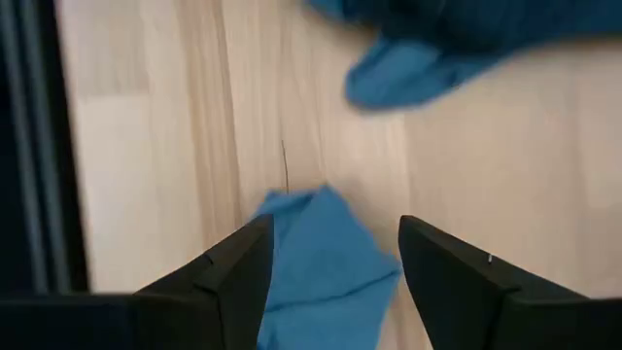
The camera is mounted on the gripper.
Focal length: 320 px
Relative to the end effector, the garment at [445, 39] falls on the right.
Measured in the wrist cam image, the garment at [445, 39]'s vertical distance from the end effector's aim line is 2.6 inches up.
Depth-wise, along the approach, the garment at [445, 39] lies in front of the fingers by 3.2 inches.
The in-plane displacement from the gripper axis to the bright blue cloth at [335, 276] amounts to 0.1 inches right and 2.0 inches down.
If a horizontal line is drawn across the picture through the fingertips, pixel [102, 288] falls below it.
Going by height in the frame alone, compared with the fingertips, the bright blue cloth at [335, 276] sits lower.
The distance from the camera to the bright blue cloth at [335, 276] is 6.5 inches.
